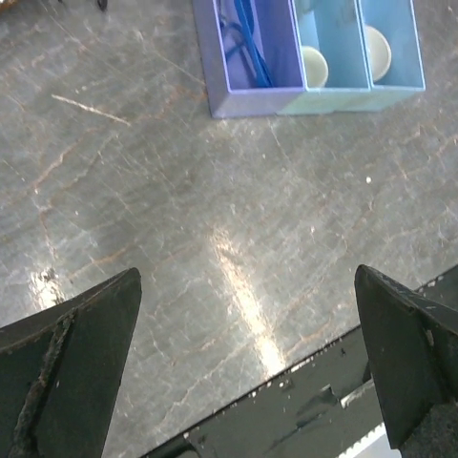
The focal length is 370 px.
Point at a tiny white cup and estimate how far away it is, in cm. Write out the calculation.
Location: (378, 48)
Edge pixels: (375, 29), (383, 75)
Size in pixels = √((383 − 375)² + (75 − 29)²) = 47 px
True size ≈ 5.4 cm
Distance = focal length × true size ÷ size in pixels = 370 × 5.4 ÷ 47 = 42.5 cm
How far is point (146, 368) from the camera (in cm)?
34.6
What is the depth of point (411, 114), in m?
0.476
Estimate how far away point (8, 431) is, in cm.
7.0
